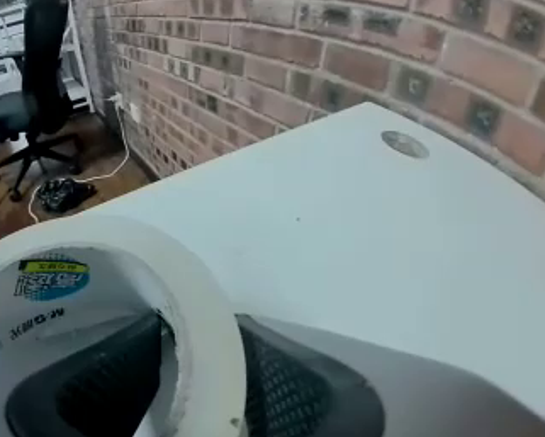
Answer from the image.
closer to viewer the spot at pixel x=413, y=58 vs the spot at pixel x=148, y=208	spot at pixel x=148, y=208
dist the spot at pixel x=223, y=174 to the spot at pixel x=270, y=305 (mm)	107
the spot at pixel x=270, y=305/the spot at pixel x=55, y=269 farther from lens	spot at pixel x=270, y=305
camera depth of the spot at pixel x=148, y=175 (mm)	1257
